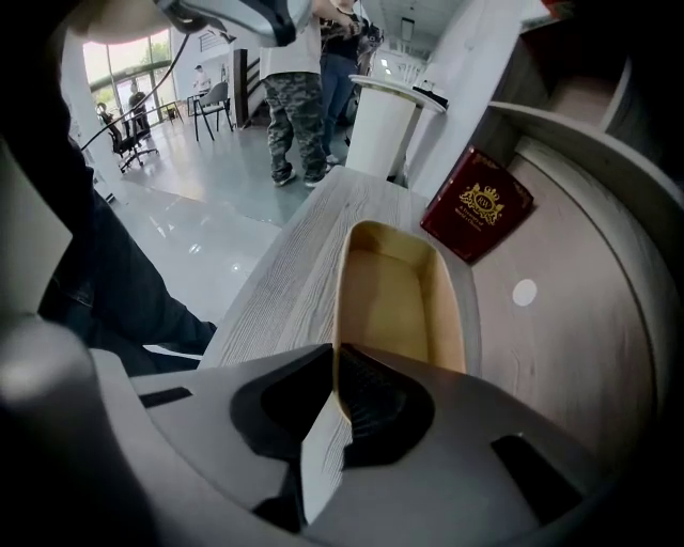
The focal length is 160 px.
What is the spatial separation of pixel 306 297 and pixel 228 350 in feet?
0.446

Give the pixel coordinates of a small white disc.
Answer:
(523, 292)

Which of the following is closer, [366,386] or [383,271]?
[366,386]

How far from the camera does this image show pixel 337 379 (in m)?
0.101

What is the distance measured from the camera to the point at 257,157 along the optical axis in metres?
1.351

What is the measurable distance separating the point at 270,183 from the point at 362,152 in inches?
29.43

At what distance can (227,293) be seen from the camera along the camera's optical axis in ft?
2.869

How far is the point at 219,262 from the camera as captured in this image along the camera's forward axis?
0.961 meters

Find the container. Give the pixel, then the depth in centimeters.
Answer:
(398, 298), 16.1 centimeters

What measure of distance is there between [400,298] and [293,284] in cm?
16.3

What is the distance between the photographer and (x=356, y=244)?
6.38 inches

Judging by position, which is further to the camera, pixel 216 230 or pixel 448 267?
pixel 216 230

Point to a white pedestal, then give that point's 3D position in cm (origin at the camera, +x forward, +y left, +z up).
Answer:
(385, 127), at (64.6, -23.3, 71.5)

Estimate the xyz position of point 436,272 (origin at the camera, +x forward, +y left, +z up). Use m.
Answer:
(0.160, -0.106, -0.004)

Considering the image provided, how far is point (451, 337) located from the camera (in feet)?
0.430

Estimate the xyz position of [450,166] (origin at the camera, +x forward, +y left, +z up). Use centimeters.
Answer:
(56.4, -49.6, 46.0)

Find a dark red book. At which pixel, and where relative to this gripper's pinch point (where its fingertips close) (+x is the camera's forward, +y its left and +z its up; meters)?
(477, 206), offset (0.156, -0.293, 0.183)

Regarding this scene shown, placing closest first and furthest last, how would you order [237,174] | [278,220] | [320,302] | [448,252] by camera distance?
[320,302]
[448,252]
[278,220]
[237,174]

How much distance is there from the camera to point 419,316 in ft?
0.520

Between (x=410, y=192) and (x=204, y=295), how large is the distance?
47.79 inches

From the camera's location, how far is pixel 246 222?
964 mm
